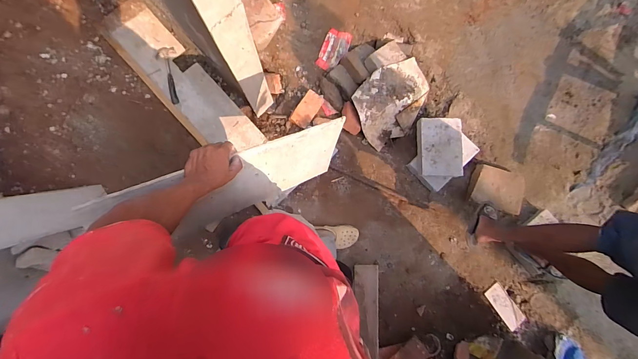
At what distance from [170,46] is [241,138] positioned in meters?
0.531

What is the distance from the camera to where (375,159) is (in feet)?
5.108

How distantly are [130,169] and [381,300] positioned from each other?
1.262 metres

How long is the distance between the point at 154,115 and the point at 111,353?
4.579 feet

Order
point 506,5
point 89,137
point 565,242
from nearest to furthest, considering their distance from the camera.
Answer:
point 565,242 → point 89,137 → point 506,5

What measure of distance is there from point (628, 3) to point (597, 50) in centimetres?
22.9

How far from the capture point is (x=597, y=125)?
152.5 cm

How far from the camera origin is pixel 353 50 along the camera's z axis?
5.188 feet

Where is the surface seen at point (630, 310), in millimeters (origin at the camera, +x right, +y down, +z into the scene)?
(864, 364, 830)

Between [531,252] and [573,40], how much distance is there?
1.312m

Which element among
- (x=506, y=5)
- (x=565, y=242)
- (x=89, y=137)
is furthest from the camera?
(x=506, y=5)

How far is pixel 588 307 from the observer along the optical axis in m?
1.176

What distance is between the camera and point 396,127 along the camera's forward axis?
5.148ft

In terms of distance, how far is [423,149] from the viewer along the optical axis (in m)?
1.470

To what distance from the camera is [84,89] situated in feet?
4.273

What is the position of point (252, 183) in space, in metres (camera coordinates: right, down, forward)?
(-0.174, 0.011, 0.786)

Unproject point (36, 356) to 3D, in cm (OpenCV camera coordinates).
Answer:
(-12.8, 8.0, 13.6)

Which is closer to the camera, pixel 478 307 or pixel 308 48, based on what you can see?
pixel 478 307

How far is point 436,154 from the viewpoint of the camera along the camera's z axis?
4.736ft

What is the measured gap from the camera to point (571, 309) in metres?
1.237

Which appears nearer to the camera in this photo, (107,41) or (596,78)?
(107,41)

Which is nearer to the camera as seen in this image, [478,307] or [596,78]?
[478,307]

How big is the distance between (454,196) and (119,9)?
180.3cm
